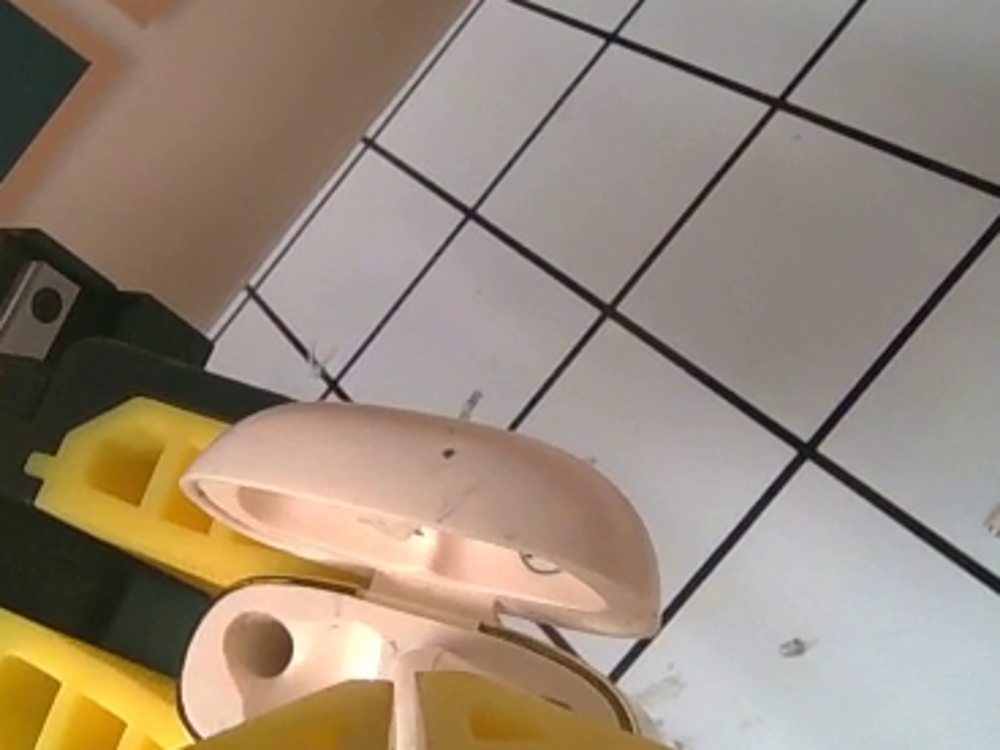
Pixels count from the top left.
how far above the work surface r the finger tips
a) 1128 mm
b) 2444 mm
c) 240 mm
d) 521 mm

c) 240 mm

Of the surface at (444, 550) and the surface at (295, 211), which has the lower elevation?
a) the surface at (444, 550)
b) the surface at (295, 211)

b) the surface at (295, 211)

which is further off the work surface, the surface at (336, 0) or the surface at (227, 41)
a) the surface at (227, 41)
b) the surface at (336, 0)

a) the surface at (227, 41)

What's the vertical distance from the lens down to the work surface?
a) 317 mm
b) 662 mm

a) 317 mm

